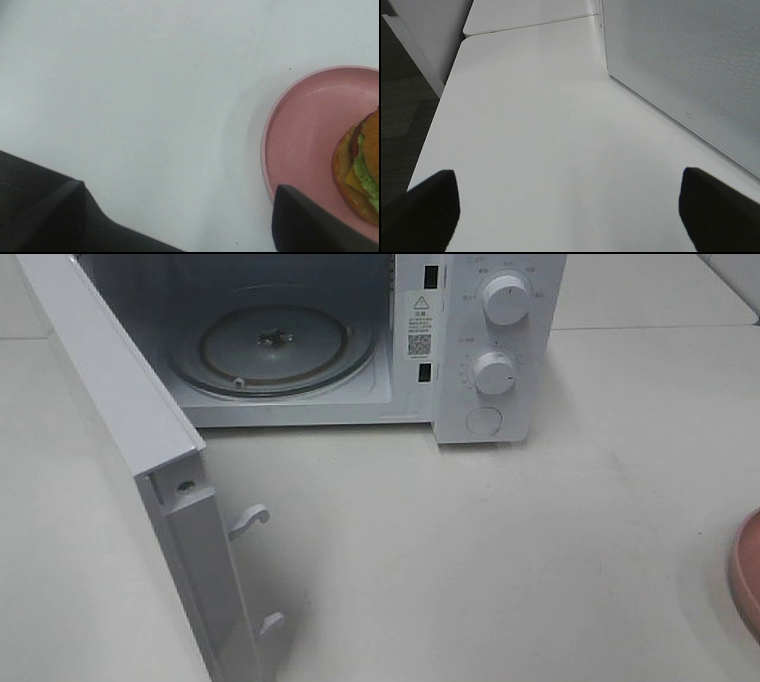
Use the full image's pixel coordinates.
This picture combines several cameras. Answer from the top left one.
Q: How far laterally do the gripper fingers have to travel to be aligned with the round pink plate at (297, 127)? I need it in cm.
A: right: 12.6
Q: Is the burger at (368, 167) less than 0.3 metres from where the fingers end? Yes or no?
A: Yes.
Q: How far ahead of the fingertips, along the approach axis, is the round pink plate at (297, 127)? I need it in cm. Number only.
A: 21.1
